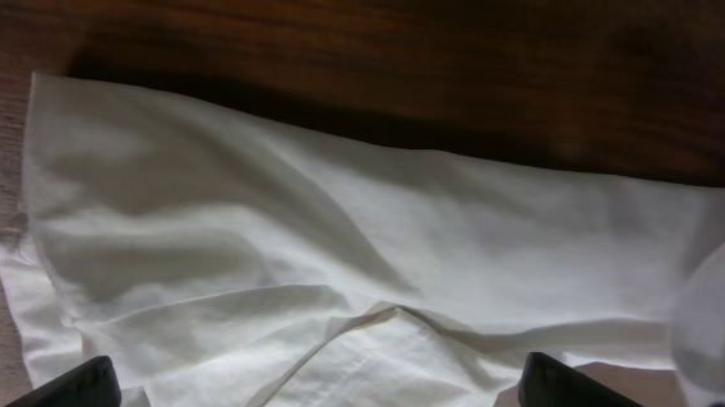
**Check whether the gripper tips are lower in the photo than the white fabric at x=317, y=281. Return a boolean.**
true

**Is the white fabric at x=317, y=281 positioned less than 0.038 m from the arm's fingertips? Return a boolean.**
false

